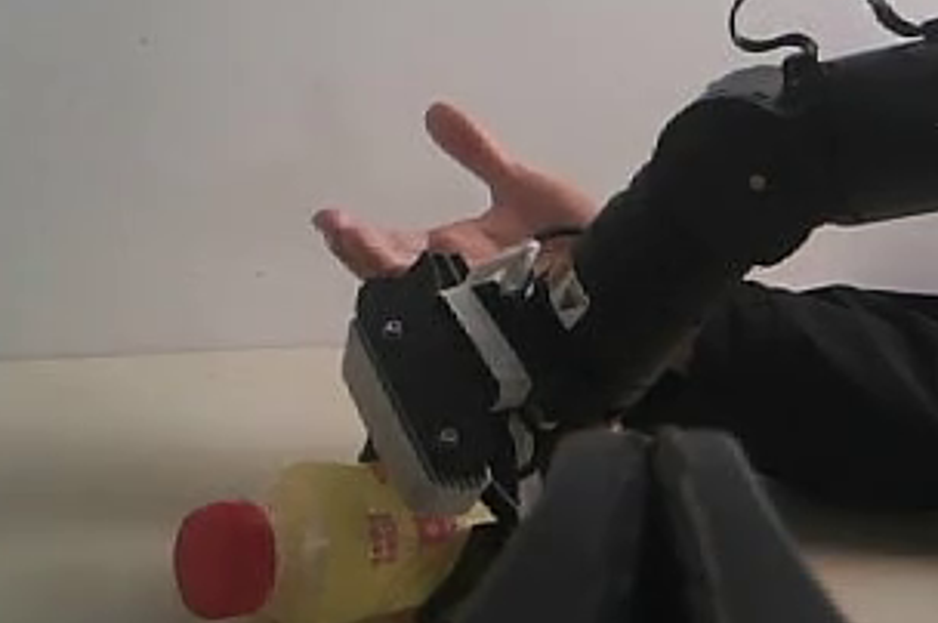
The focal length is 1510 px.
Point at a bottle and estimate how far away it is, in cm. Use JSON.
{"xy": [325, 556], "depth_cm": 55.4}
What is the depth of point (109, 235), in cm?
75.6
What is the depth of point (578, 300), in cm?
52.2
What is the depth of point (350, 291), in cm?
85.7
